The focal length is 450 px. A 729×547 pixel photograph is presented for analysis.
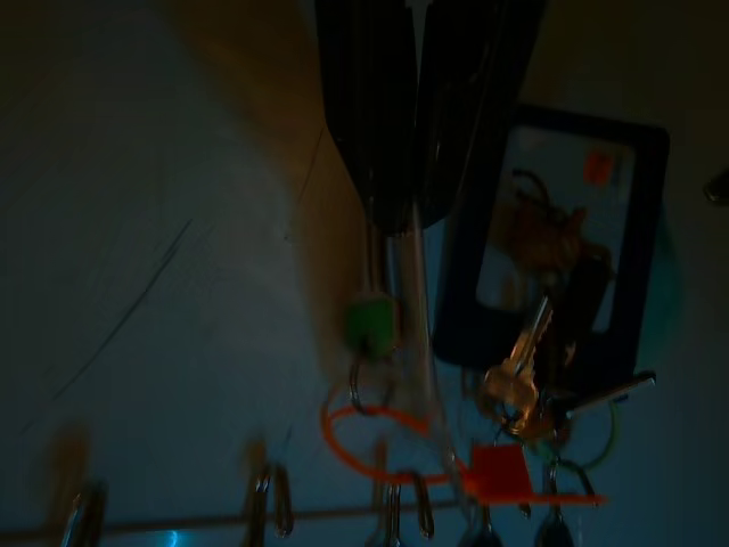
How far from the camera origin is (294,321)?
13.5 centimetres

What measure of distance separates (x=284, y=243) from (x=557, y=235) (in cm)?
9.1

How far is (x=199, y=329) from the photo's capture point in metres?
0.13

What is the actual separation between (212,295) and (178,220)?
0.078ft

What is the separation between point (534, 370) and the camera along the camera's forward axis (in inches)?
5.42

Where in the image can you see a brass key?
(523,362)

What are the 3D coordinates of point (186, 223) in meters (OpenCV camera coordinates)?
(-0.052, -0.016, 0.130)

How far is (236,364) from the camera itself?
0.13 m

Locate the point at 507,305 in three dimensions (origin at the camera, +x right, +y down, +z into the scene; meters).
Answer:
(0.047, 0.008, 0.151)

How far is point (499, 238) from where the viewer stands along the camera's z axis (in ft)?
0.51

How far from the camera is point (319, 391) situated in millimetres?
136

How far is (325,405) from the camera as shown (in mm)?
136

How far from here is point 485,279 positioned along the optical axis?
15.1cm
